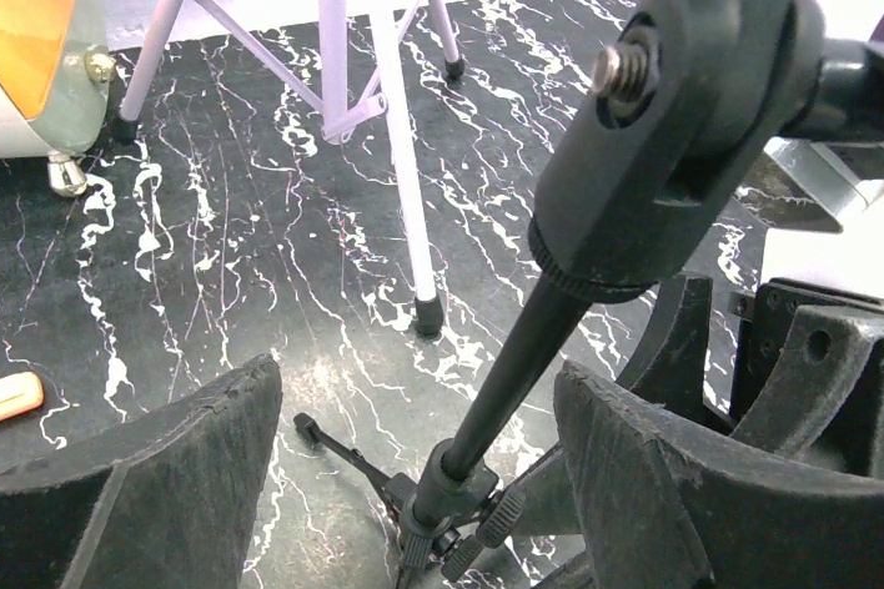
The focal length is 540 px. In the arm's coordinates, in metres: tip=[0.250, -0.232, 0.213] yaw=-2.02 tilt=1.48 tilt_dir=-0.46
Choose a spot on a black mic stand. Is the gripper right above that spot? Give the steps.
Black mic stand: pixel (503, 374)
Spot straight below the gripper: (377, 527)
Offset right in the image ≈ 0.015 m
Offset up in the image ≈ -0.017 m, ignoring height (the point only appears above the landing spot because of the viewpoint)
Image right, in the arm's axes = (cos(yaw), sin(yaw)) = (cos(-2.02), sin(-2.02)) = (-0.434, -0.901)
Image up, in the arm's axes = (-sin(yaw), cos(yaw)) = (0.901, -0.434)
Move = offset right · image right + offset up · image up = 0.015 · (-0.434, -0.901) + (-0.017) · (0.901, -0.434) = (-0.022, -0.006) m
Goal = tip + move = (0.250, -0.232) + (-0.022, -0.006) = (0.228, -0.238) m
Distance to move = √((-0.022)² + (-0.006)²) = 0.023 m
Lined up (within 0.02 m)? 0.023 ≥ 0.02, so no
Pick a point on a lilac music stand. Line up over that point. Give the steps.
Lilac music stand: pixel (403, 162)
Spot straight below the gripper: (377, 527)
Offset right in the image ≈ 0.001 m
Offset up in the image ≈ 0.185 m
Image right, in the arm's axes = (cos(yaw), sin(yaw)) = (cos(-2.02), sin(-2.02)) = (-0.434, -0.901)
Image up, in the arm's axes = (-sin(yaw), cos(yaw)) = (0.901, -0.434)
Move = offset right · image right + offset up · image up = 0.001 · (-0.434, -0.901) + 0.185 · (0.901, -0.434) = (0.166, -0.081) m
Goal = tip + move = (0.250, -0.232) + (0.166, -0.081) = (0.416, -0.313) m
Distance to move = √(0.166² + (-0.081)²) = 0.185 m
Lined up to begin with (within 0.02 m)? 0.185 ≥ 0.02, so no
